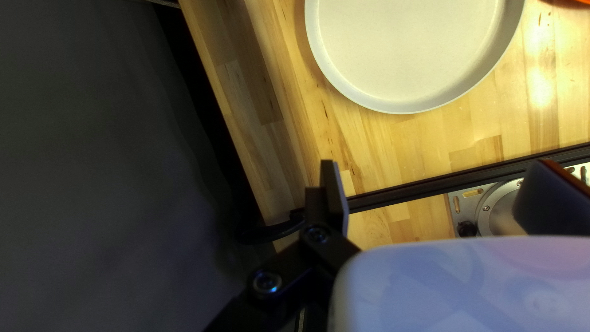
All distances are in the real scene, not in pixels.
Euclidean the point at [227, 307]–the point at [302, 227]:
3.3 cm.
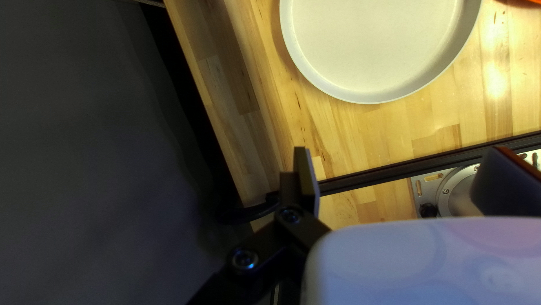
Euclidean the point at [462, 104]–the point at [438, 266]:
45.0 cm.
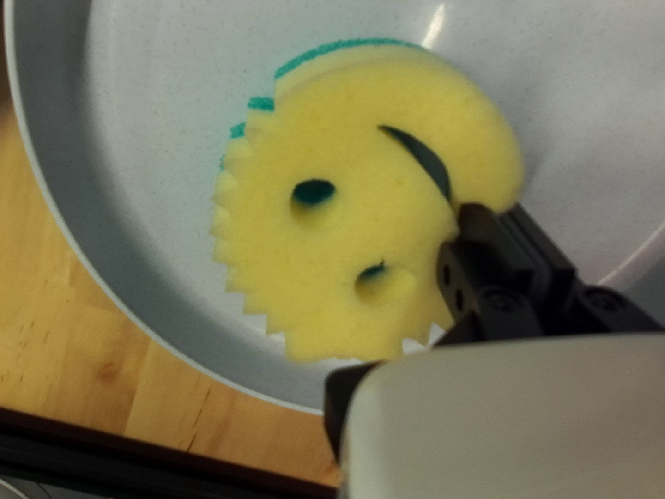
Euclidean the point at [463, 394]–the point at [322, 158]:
8.3 cm.
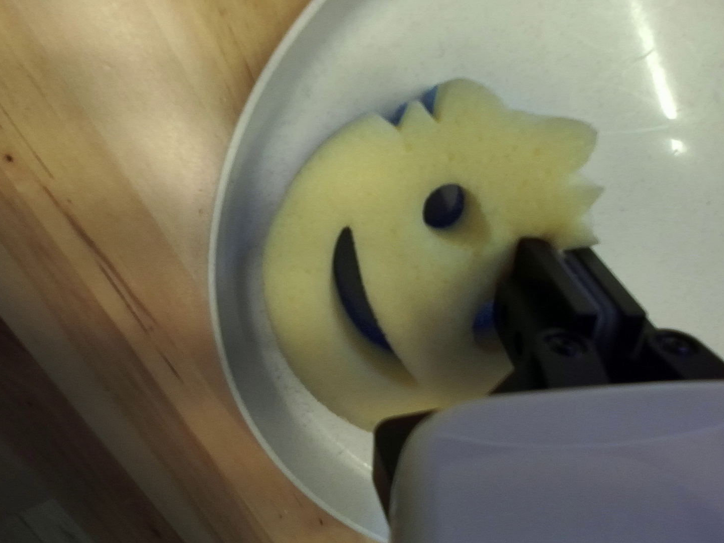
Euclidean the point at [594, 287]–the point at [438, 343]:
4.8 cm.
